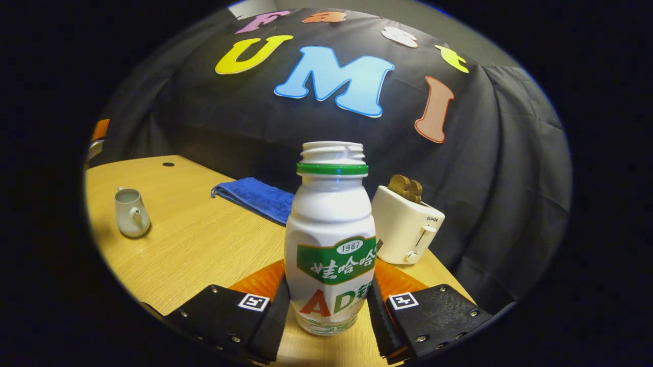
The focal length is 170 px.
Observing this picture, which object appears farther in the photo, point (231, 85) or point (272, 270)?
point (231, 85)

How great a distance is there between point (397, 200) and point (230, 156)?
1.822ft

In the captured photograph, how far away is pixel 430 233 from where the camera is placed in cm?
28.4

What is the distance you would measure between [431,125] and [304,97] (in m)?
0.45

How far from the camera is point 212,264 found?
17.3 cm

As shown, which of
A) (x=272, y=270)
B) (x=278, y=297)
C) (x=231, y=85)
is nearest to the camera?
(x=278, y=297)

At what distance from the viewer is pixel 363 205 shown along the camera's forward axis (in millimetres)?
80

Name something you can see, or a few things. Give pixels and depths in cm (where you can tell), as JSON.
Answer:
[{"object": "teapot", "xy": [130, 212]}, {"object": "toaster", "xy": [405, 231], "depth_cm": 28.7}]

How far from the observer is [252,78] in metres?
0.41

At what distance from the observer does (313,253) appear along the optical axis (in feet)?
0.23

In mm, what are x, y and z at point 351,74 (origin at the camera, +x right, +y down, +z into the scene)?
(78, -425, 412)

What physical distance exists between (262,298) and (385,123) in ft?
1.76

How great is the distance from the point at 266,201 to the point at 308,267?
385mm

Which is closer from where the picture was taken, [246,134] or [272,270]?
[272,270]

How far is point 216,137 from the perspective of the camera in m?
0.48

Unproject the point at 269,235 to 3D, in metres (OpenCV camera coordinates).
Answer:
(-0.122, 0.114, 0.314)

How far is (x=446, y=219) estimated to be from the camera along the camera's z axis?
0.50 metres

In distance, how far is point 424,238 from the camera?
0.29 m
